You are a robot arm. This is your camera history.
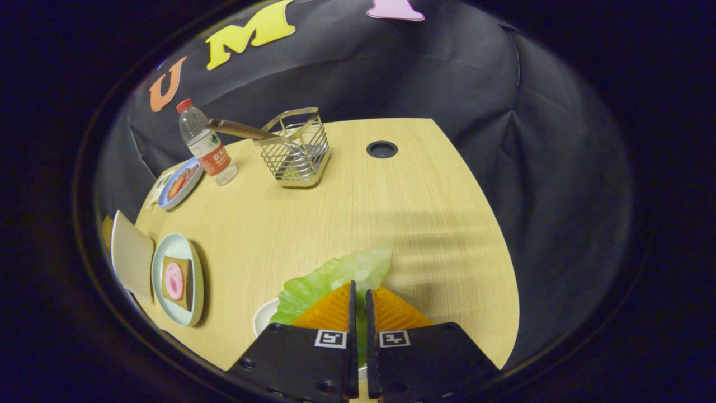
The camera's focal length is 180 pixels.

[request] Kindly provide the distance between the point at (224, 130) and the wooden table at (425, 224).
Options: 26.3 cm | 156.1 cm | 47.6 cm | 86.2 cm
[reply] 26.3 cm
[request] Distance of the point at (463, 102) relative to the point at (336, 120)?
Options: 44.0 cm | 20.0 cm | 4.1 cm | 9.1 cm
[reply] 44.0 cm
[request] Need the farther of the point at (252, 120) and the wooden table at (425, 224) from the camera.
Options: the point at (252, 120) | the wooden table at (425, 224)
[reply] the point at (252, 120)
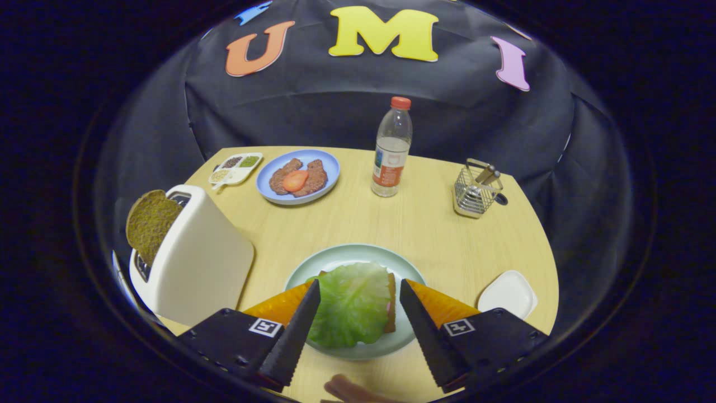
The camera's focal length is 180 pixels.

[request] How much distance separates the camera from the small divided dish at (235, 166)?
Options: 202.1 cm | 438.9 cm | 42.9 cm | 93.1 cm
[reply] 42.9 cm
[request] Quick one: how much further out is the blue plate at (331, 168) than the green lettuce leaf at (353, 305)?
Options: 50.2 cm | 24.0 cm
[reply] 24.0 cm
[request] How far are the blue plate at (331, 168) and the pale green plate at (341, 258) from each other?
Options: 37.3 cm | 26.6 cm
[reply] 26.6 cm
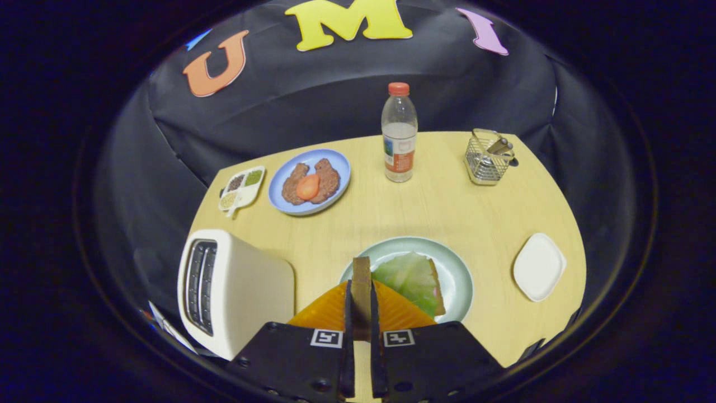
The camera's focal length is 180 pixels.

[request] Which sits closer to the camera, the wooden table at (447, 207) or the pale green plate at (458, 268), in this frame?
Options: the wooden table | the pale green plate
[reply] the pale green plate
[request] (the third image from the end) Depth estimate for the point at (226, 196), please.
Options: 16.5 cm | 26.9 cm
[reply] 26.9 cm
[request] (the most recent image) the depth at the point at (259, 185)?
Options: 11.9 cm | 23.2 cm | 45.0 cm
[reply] 45.0 cm
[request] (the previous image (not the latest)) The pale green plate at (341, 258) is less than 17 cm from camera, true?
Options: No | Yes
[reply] No
